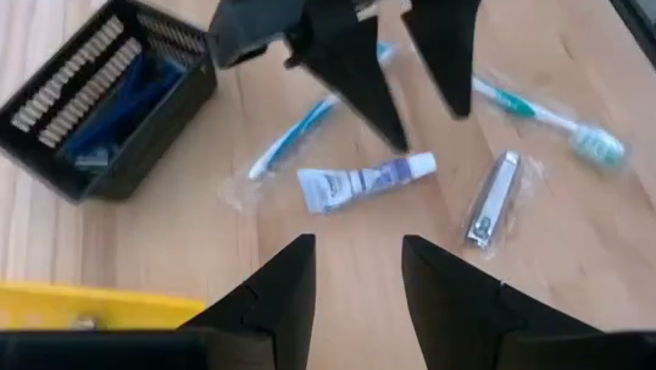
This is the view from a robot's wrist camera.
Measured from the camera, is the point at (457, 23) farther than the white toothpaste tube near (365, 183)? (yes/no)
no
Who's farther from the camera here, the green-and-white toothbrush near (554, 120) or the point at (293, 18)?
the green-and-white toothbrush near (554, 120)
I want to know how far the blue handle near (317, 114) is from the camera.
31.5 cm
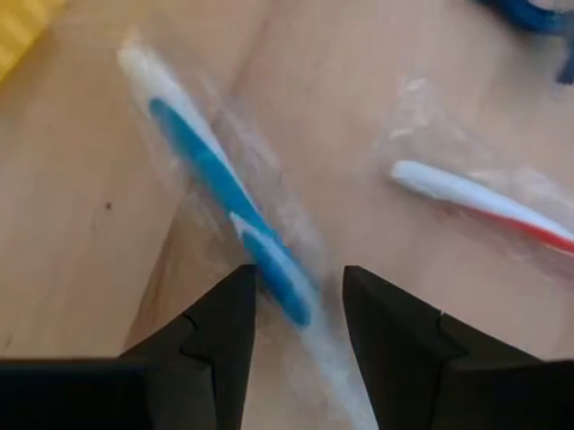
I want to know how far the wrapped blue-and-white toothbrush near (221, 190) is from the camera.
10.7 cm
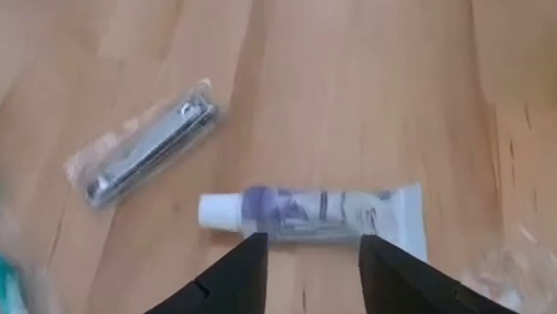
I want to know how far the point at (104, 308) is from the camera.
17.0 cm
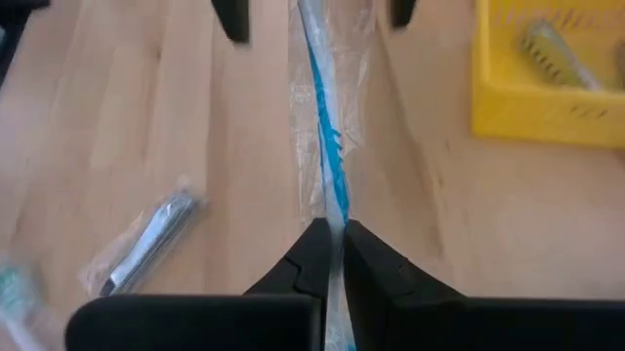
I want to know how far the point at (357, 89) is from the camera.
22.8 cm
